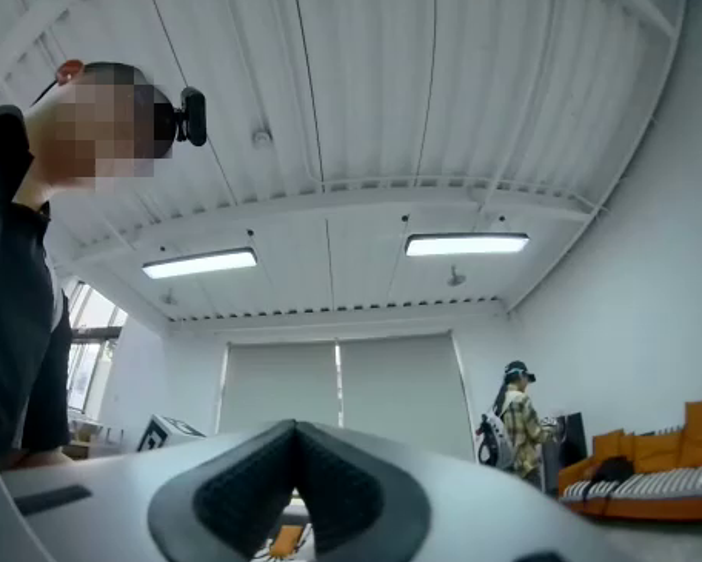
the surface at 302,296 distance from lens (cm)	296
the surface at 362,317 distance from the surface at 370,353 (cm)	53
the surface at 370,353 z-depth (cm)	326
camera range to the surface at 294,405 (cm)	279
